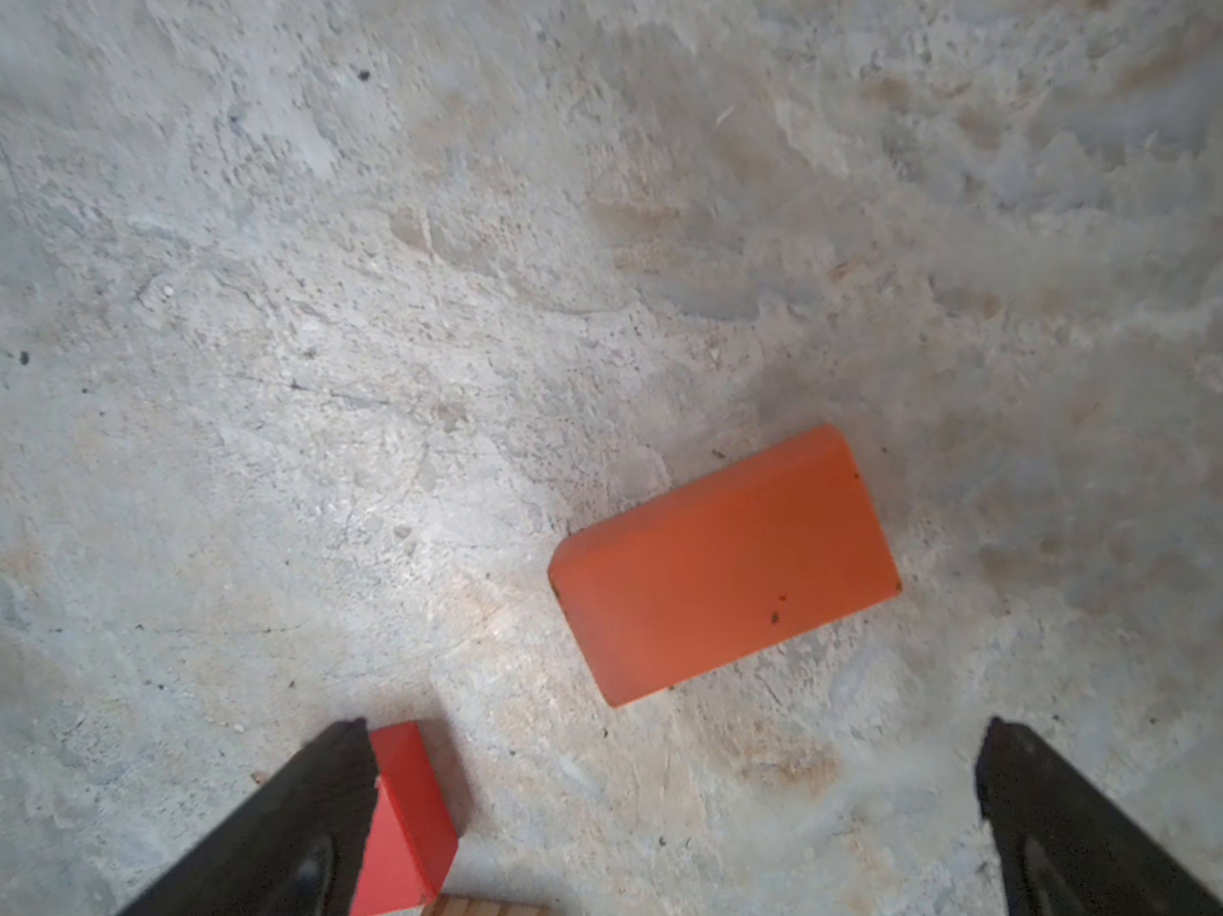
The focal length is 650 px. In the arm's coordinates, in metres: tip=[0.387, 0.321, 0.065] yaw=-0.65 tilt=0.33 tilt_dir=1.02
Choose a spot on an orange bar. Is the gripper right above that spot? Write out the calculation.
Orange bar: at (724, 564)
Spot straight below the gripper: (669, 655)
Gap right in the image ≈ 0.011 m
Gap up in the image ≈ 0.017 m
Image right, in the arm's axes = (cos(yaw), sin(yaw)) = (cos(-0.65), sin(-0.65)) = (0.796, -0.605)
Image up, in the arm's axes = (-sin(yaw), cos(yaw)) = (0.605, 0.796)
Move = gap right * image right + gap up * image up = 0.011 * (0.796, -0.605) + 0.017 * (0.605, 0.796) = (0.019, 0.007) m
Target = tip + move = (0.387, 0.321) + (0.019, 0.007) = (0.406, 0.328) m
Distance to move = sqrt(0.019^2 + 0.007^2) = 0.02025 m
Lined up (within 0.02 m)? 0.02025 >= 0.02, so no
